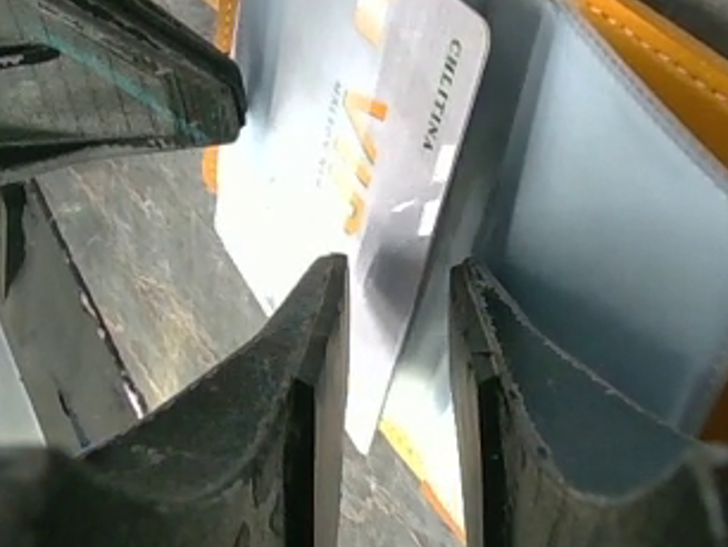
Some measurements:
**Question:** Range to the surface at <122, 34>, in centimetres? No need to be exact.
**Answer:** It's 16 cm away.

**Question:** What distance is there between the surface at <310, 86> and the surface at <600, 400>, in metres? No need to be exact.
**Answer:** Roughly 0.09 m in a straight line.

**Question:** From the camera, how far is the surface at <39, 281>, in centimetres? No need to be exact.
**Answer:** 41 cm, roughly.

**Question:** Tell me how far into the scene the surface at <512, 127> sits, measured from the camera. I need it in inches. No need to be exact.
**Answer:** I'd say 5 in.

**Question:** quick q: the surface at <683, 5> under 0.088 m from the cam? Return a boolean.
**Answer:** False

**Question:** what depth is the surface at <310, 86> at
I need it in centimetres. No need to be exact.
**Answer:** I'd estimate 16 cm.

